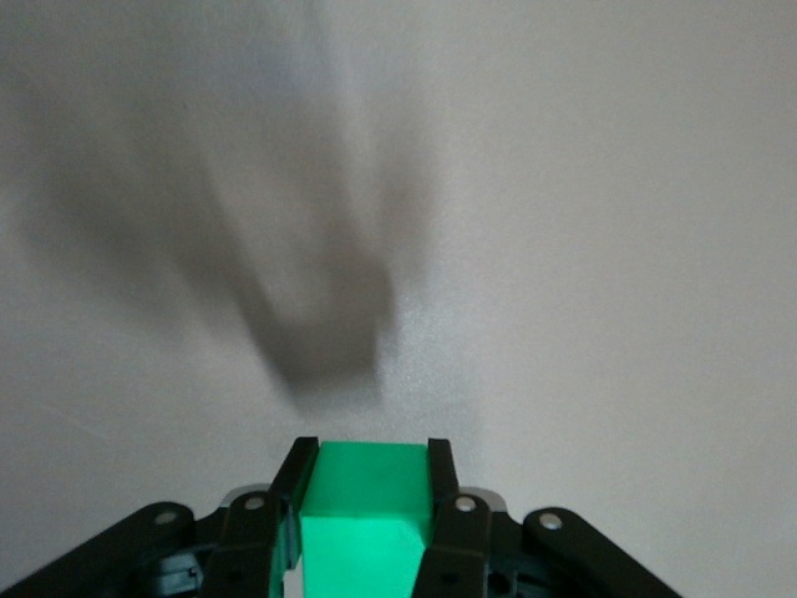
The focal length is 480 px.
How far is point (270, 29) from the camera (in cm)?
14.5
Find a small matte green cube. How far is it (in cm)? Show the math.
Pixel: (366, 507)
Endpoints: (300, 520), (431, 520)
Size in pixels = 431 - 300 = 131 px
Real size ≈ 3.1 cm
Depth = focal length · real size / size in pixels = 480 · 3.1 / 131 = 11.4 cm
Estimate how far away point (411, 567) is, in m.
0.117
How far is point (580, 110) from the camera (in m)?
0.167
